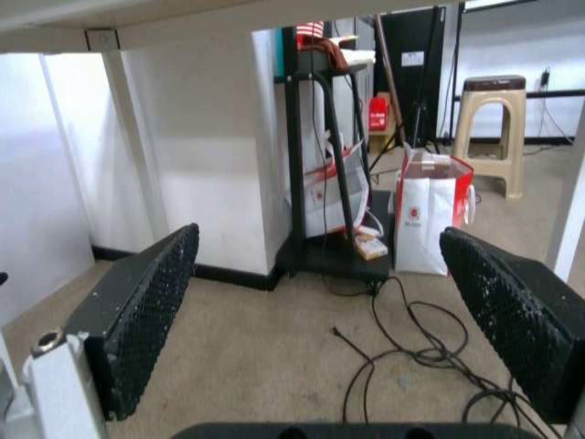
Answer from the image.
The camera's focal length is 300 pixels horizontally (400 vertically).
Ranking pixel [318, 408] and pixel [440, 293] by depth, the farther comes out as pixel [440, 293].
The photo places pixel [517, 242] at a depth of 126 centimetres.
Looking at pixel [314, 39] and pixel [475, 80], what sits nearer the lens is pixel [314, 39].
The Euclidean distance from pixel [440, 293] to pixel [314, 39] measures 78 centimetres.
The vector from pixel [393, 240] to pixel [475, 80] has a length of 98 centimetres.
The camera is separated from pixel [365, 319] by 95 centimetres.
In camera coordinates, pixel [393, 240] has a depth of 120 centimetres.
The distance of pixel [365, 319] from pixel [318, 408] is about 31 centimetres.
